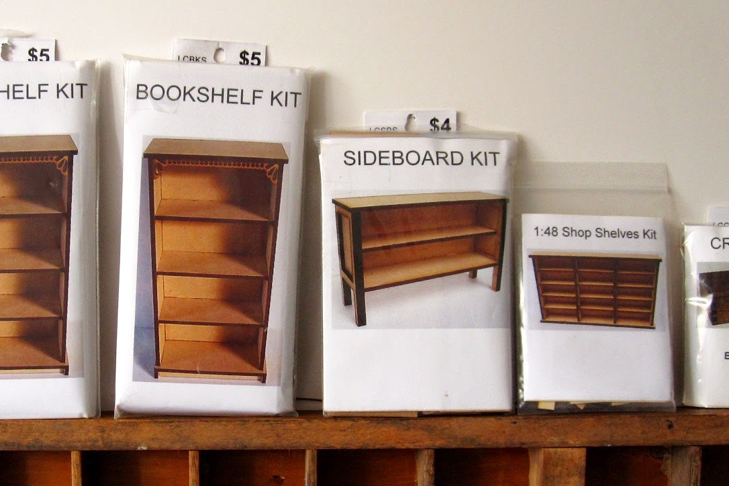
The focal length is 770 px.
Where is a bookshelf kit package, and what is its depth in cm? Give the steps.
Pixel: (210, 237)
Endpoints: (200, 411), (216, 66)
Size in the image = √((216 - 200)² + (411 - 66)²) = 345 px
Physical size ≈ 11.2 cm
Distance from the camera = focal length · physical size / size in the image = 770 · 11.2 / 345 = 25.0 cm
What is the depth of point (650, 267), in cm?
25.6
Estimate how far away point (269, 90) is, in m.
0.249
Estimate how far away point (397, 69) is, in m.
0.256
